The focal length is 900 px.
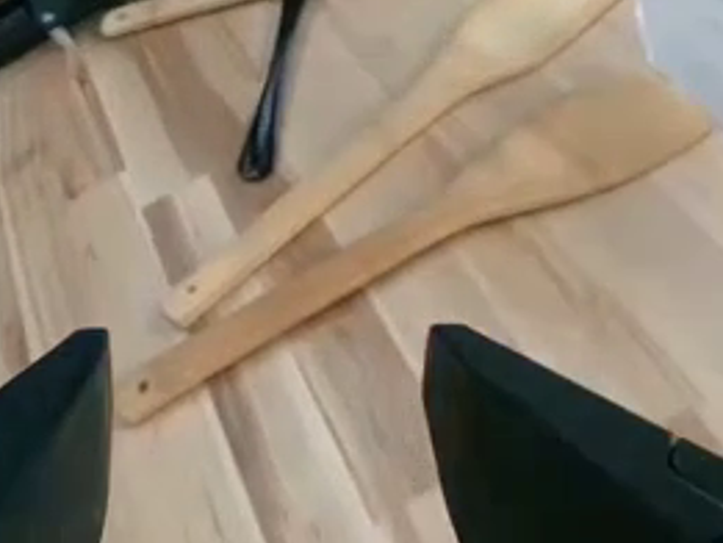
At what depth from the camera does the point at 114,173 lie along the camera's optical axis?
53.9 centimetres

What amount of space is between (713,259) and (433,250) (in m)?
0.115

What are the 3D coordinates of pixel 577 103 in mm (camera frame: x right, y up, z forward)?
(102, 82, 454)

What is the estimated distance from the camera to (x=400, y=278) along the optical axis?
431mm

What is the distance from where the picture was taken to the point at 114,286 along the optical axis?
19.13 inches

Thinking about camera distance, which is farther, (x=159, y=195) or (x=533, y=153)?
(x=159, y=195)

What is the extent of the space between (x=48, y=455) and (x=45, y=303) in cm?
45.2

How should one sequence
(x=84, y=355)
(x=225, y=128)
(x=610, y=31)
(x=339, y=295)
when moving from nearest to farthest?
(x=84, y=355)
(x=339, y=295)
(x=610, y=31)
(x=225, y=128)

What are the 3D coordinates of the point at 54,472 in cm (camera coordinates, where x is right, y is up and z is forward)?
(-2.6, -1.7, 7.3)

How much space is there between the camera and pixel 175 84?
1.869ft

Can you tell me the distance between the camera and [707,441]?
13.95 inches

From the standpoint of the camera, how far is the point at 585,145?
439 millimetres

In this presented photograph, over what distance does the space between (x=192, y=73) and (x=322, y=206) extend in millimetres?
168

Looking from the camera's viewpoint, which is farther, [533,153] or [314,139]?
[314,139]

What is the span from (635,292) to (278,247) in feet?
0.553

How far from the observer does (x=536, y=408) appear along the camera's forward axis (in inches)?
3.39

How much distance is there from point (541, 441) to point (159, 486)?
13.93 inches

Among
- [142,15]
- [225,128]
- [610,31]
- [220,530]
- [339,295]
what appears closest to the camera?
[220,530]

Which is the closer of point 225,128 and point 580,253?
point 580,253

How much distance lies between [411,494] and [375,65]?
25.5 centimetres

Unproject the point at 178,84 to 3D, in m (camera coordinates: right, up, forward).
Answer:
(-0.119, 0.122, 0.570)

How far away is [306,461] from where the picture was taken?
0.395 meters

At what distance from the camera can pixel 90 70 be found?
60.8cm
